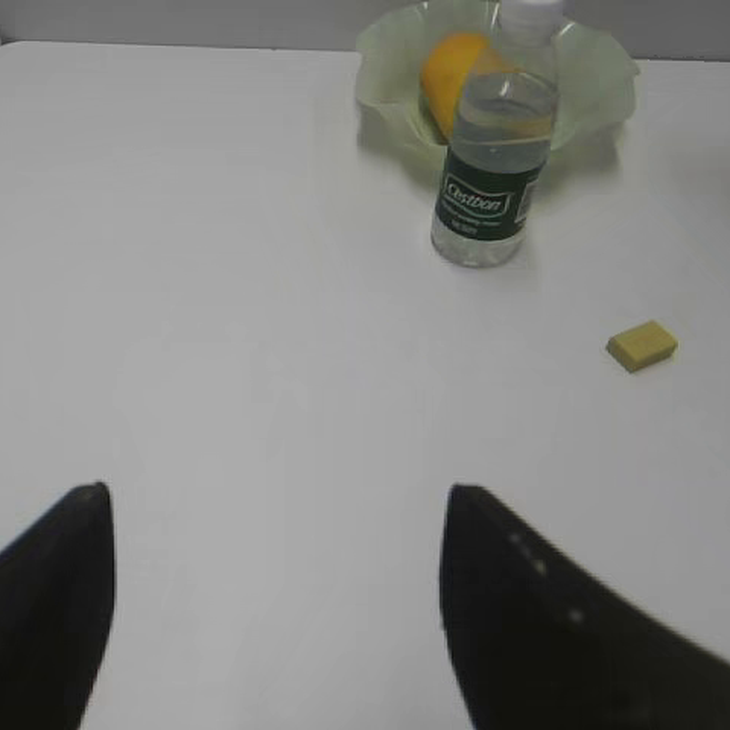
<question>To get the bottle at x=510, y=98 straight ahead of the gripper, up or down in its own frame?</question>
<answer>To aim directly at the bottle at x=510, y=98, the end effector must shift, in its own frame, up.</answer>
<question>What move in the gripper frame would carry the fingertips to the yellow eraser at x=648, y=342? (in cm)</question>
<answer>It's 22.0 cm to the right, 8.6 cm down and 30.4 cm forward.</answer>
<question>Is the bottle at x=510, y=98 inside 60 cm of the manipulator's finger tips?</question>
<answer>yep</answer>
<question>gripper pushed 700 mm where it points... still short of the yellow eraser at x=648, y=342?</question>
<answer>nope</answer>
